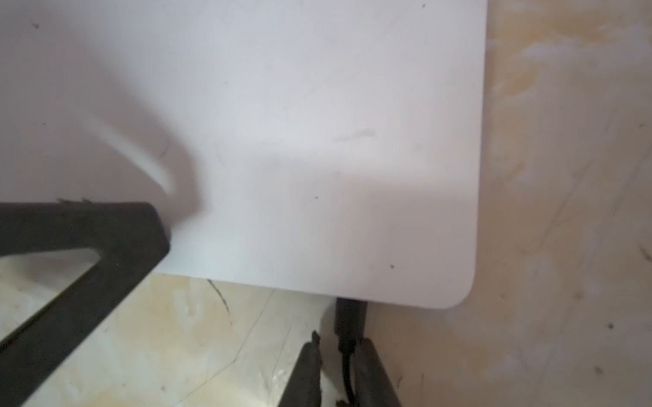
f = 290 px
How far is the spot at pixel (42,51) from where the picture was taken? Reply in plain English. Relative to the camera, the spot at pixel (42,51) sits at a depth of 11.9 cm.
How far is the spot at pixel (404,254) from where the picture was taken? Reply in plain English. Relative to the camera, the spot at pixel (404,254) sits at a depth of 8.7 cm.
How far is the spot at pixel (509,186) from where the picture was taken? Reply in plain English. Relative to the camera, the spot at pixel (509,186) sits at a depth of 9.1 cm.
How far is the spot at pixel (234,24) from where the picture was taken? Reply in plain English. Relative to the camera, the spot at pixel (234,24) sits at a depth of 9.8 cm.
How far is the spot at pixel (602,99) from where the picture was taken? Reply in plain English. Relative to the camera, the spot at pixel (602,99) sits at a depth of 8.5 cm.
How far is the spot at pixel (649,99) from where the picture was taken? Reply in plain English. Relative to the camera, the spot at pixel (649,99) sits at a depth of 8.2 cm.
